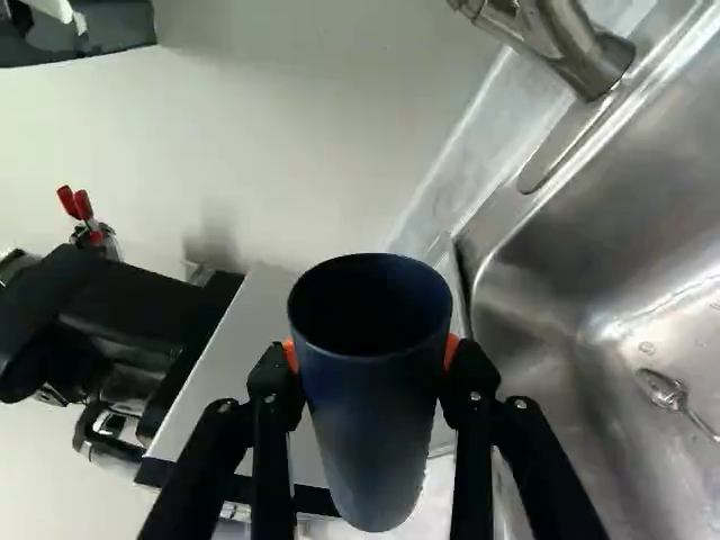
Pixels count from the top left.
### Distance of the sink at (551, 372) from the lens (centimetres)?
34.3

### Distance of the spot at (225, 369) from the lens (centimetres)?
40.1

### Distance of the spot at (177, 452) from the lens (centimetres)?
31.8

